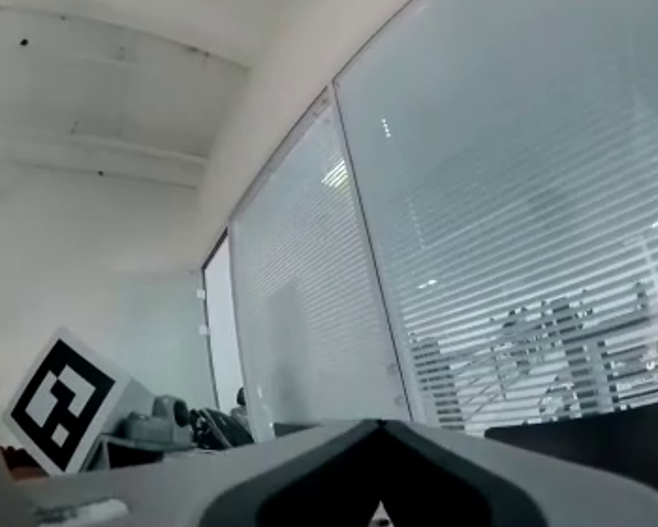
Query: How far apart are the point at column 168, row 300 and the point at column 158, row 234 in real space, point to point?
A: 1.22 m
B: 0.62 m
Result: B
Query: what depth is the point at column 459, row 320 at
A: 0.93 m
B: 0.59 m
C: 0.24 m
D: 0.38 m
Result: B
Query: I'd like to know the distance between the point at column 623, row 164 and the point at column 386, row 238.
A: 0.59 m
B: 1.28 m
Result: A
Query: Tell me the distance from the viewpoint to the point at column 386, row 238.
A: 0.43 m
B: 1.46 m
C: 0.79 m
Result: C
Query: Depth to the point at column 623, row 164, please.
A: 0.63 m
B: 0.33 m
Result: B
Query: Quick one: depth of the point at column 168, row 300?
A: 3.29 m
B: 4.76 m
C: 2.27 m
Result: C
